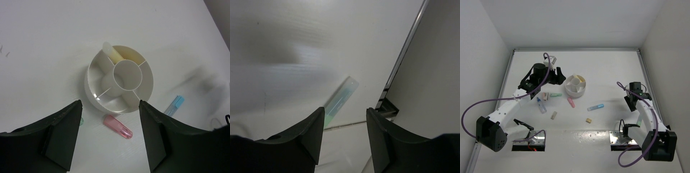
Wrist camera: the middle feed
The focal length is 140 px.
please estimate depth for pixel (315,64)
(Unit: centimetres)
Close to 19.0 cm.
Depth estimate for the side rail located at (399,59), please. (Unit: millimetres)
Maybe 266 mm.
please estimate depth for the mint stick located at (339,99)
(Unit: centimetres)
Approximately 24.8 cm.
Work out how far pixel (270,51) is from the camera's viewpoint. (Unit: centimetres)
The depth is 15.5 cm.
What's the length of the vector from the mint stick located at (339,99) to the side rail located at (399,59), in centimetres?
Looks like 13.5 cm.
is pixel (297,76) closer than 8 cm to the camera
no
